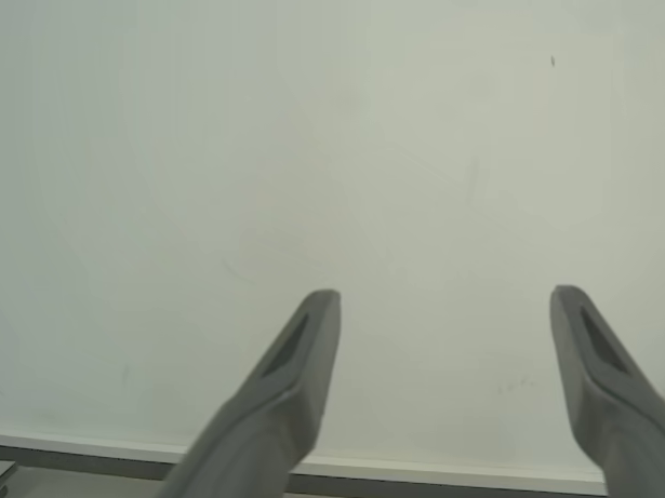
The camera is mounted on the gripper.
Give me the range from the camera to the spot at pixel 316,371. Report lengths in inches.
The depth is 3.8 inches.

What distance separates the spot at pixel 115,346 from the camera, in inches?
About 31.9 inches from the camera.

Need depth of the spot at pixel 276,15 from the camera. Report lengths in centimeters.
The depth is 58.6 centimeters.

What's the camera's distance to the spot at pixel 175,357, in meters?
About 0.780 meters from the camera.

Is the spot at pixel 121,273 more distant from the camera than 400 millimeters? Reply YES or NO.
YES

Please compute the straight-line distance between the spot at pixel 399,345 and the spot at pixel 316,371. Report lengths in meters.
I'd say 0.571 meters.

